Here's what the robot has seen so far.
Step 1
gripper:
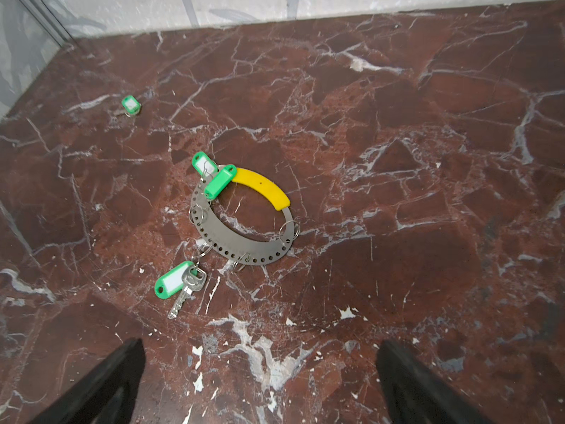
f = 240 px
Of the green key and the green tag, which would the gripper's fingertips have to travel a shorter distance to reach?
the green key

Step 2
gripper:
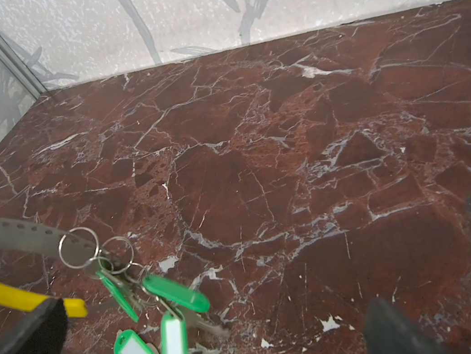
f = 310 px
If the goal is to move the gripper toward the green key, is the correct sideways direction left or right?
left

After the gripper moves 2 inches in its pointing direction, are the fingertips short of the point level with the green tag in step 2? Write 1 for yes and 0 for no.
1

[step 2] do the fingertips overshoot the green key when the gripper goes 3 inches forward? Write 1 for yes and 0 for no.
0

